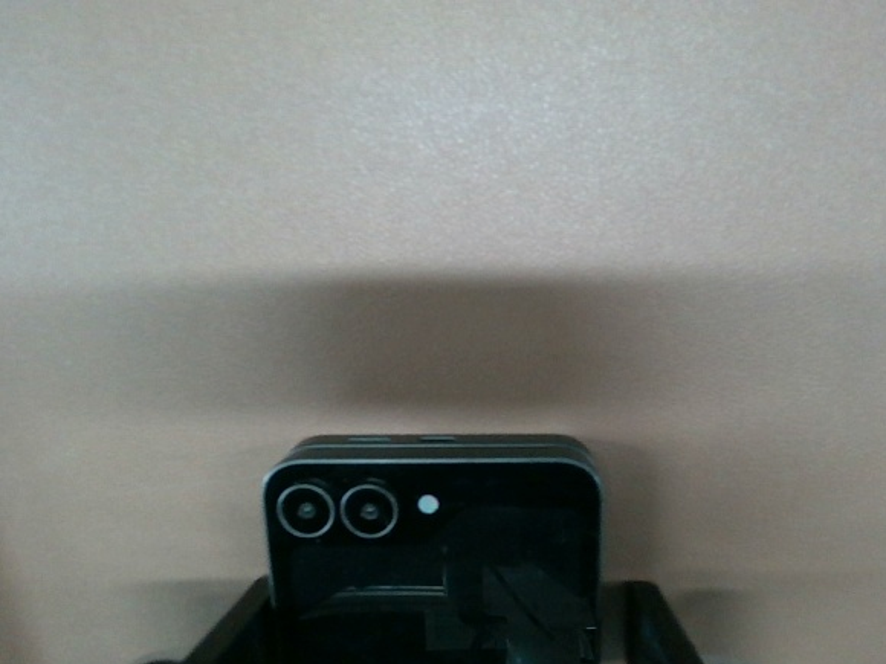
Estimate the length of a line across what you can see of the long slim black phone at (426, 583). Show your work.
Physical size ≈ 6.8 cm
Edges: (272, 583), (598, 583)
Size in pixels = 598 - 272 = 326 px
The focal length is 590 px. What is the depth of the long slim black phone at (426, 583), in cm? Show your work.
Distance from the camera = focal length × physical size / size in pixels = 590 × 6.8 / 326 = 12.3 cm
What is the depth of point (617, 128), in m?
0.117
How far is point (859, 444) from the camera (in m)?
0.131
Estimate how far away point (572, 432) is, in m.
0.132
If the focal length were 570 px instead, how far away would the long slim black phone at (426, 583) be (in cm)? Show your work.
Distance from the camera = focal length × physical size / size in pixels = 570 × 6.8 / 326 = 11.9 cm
